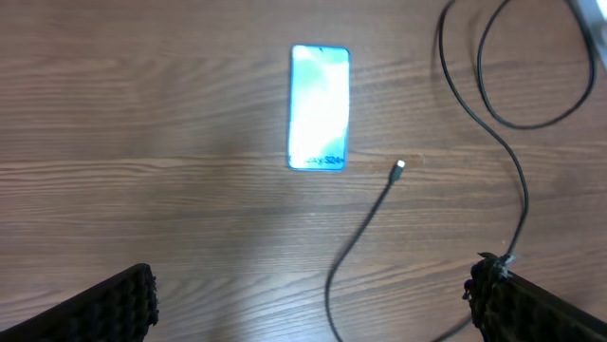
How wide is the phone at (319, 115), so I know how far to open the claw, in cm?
7.5
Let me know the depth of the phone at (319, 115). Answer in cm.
39.8
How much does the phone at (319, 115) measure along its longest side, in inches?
6.2
